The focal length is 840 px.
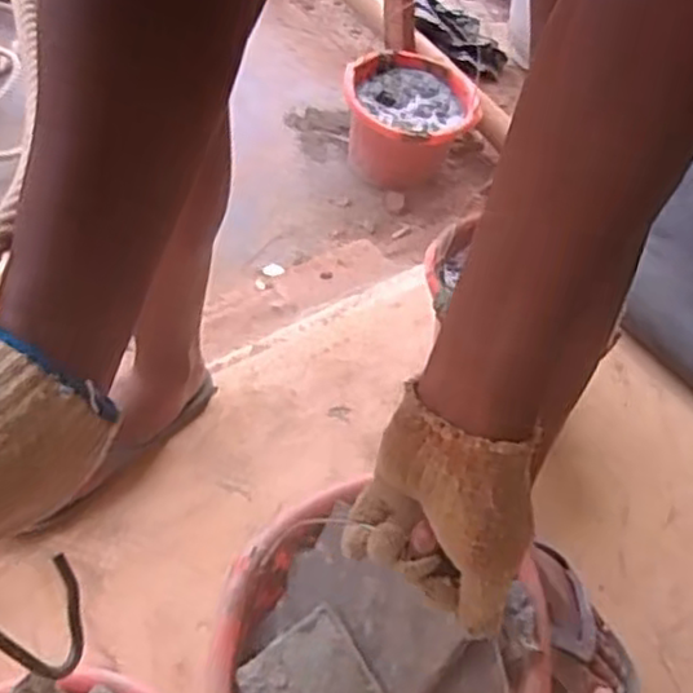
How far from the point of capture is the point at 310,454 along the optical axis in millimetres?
969

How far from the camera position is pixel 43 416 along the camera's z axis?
0.344 meters

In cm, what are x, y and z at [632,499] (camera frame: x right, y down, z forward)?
(34.3, 17.8, 99.6)

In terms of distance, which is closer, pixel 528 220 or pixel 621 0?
pixel 621 0

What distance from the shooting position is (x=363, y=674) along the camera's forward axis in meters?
0.596

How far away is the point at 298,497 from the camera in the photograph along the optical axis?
930mm

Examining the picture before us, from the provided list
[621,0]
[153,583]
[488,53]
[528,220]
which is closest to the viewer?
[621,0]

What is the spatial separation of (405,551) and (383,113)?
100.8 cm

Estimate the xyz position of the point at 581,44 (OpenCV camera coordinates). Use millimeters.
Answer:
(111, -143, 375)

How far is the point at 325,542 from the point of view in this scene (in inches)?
25.43

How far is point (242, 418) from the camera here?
98.6cm

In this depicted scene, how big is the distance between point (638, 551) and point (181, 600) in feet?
1.637

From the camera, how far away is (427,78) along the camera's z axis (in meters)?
1.454

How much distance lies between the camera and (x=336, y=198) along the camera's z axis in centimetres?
140.3

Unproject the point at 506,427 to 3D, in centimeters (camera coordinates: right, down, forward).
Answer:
(8.0, 3.8, 41.4)

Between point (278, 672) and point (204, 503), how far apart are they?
1.065 ft

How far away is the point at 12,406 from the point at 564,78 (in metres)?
0.282

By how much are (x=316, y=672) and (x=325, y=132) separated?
3.624 feet

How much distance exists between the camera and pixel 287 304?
1147mm

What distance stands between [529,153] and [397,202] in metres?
1.017

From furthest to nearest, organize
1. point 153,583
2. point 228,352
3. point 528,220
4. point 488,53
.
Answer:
point 488,53
point 228,352
point 153,583
point 528,220

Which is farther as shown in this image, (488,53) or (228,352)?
(488,53)
